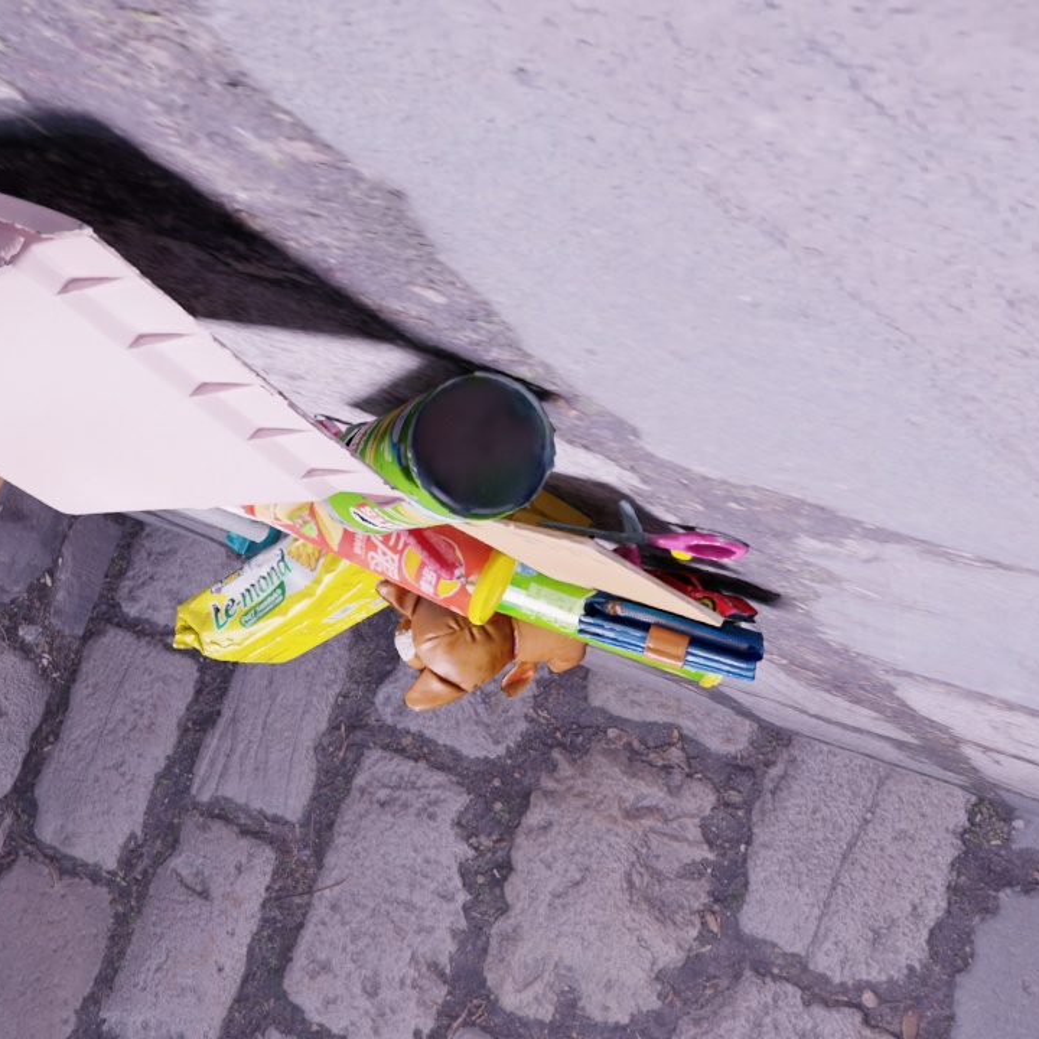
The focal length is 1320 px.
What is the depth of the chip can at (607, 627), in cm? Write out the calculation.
Opposite edges: (508, 584), (755, 674)
Real span across the line of sight ~ 21.8 cm
Span in pixels = sqrt((755 - 508)**2 + (674 - 584)**2) = 263 px
Distance = focal length * real span / span in pixels = 1320 * 21.8 / 263 = 109.4 cm
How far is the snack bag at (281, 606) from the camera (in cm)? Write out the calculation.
Opposite edges: (178, 648), (342, 559)
Real span across the line of sight ~ 18.0 cm
Span in pixels = sqrt((342 - 178)**2 + (648 - 559)**2) = 187 px
Distance = focal length * real span / span in pixels = 1320 * 18.0 / 187 = 127.1 cm
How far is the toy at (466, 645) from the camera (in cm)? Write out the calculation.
Opposite edges: (377, 588), (587, 647)
Real span across the line of sight ~ 19.5 cm
Span in pixels = sqrt((587 - 377)**2 + (647 - 588)**2) = 218 px
Distance = focal length * real span / span in pixels = 1320 * 19.5 / 218 = 118.1 cm
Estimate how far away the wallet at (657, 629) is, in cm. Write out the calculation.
Opposite edges: (580, 617), (761, 659)
Real span across the line of sight ~ 14.0 cm
Span in pixels = sqrt((761 - 580)**2 + (659 - 617)**2) = 186 px
Distance = focal length * real span / span in pixels = 1320 * 14.0 / 186 = 99.4 cm
